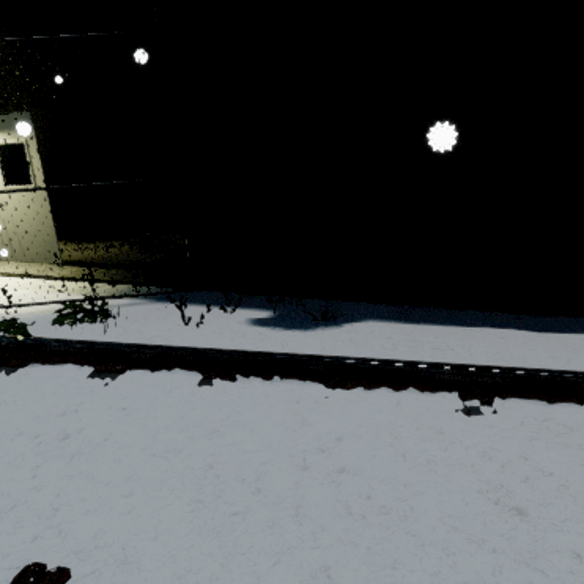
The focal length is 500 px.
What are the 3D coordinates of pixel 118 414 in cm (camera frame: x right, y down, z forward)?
(-111, 79, 327)

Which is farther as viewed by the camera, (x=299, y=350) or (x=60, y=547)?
(x=299, y=350)

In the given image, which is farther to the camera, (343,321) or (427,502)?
(343,321)

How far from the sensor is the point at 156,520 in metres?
2.32

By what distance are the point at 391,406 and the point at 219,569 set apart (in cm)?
149

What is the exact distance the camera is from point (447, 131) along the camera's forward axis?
2.18 metres

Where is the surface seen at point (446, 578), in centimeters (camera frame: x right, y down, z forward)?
(59, 109, 192)

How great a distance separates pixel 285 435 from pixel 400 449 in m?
0.65

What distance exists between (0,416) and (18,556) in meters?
1.48

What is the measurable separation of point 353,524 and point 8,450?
2033 mm

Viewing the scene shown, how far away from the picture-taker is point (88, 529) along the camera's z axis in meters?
2.28

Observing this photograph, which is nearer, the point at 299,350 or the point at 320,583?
the point at 320,583

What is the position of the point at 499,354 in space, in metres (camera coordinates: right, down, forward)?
(1.55, 0.47, 3.71)

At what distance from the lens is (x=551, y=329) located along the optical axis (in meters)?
4.64

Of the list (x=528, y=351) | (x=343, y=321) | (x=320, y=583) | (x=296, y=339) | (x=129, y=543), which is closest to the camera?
(x=320, y=583)

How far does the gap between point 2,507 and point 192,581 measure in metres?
1.11

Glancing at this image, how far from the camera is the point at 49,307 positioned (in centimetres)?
657

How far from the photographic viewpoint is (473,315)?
513 centimetres

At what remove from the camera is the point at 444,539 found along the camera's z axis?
2117mm

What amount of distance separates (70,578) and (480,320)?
13.6ft

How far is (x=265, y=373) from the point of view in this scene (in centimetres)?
359

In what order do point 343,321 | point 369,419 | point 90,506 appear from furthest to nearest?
point 343,321
point 369,419
point 90,506

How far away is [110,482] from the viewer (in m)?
2.60
